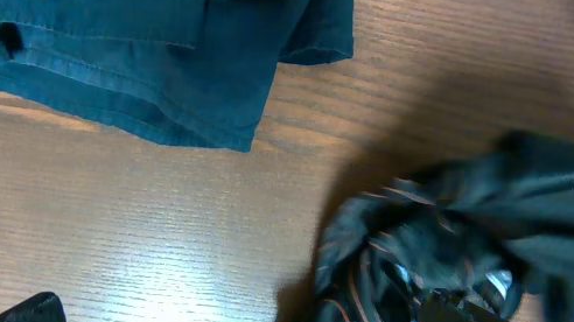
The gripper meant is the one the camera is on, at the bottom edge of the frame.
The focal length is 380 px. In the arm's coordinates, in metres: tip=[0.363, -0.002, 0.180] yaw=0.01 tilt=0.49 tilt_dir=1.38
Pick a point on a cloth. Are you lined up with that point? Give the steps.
Cloth: pixel (142, 47)
Going straight down, the gripper lands at: (215, 227)
Offset right in the image ~ -0.049 m
Offset up in the image ~ 0.120 m
Image right, in the arm's axes = (cos(yaw), sin(yaw)) = (cos(0.01), sin(0.01)) = (1.000, 0.010)
Image up, in the arm's axes = (-sin(yaw), cos(yaw)) = (-0.010, 1.000)
Move = offset right * image right + offset up * image up = -0.049 * (1.000, 0.010) + 0.120 * (-0.010, 1.000) = (-0.050, 0.120) m
New position = tip + move = (0.363, -0.002) + (-0.050, 0.120) = (0.313, 0.118) m
Distance to move = sqrt((-0.050)**2 + 0.120**2) = 0.130 m
Lined up (within 0.02 m)? 0.130 >= 0.02, so no
